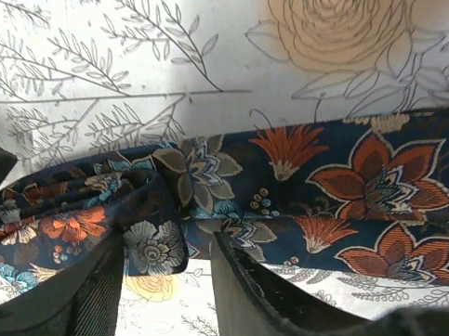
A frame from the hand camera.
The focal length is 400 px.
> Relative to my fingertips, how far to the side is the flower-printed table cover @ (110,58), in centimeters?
Left by 2.2cm.
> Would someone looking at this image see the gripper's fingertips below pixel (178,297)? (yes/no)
No.
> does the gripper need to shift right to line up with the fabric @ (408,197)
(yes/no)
Yes.
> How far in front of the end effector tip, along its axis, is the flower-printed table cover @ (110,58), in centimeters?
5.6cm.
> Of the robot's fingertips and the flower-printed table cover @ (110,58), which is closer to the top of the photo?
The flower-printed table cover @ (110,58).
